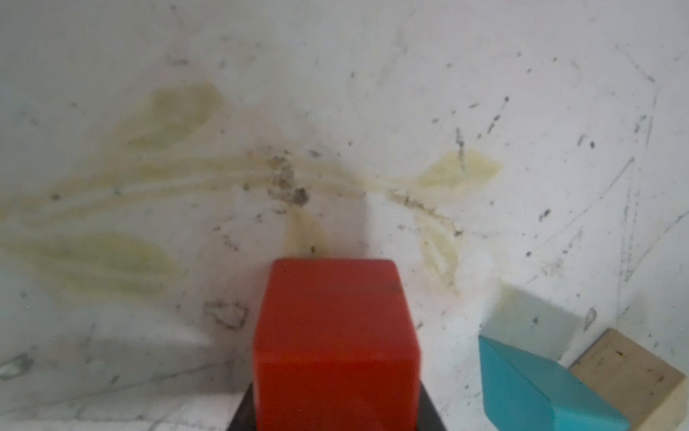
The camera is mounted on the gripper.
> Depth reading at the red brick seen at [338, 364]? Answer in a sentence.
That's 70 millimetres.
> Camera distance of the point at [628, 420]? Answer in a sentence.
I'd estimate 154 millimetres.
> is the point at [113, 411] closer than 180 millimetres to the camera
yes
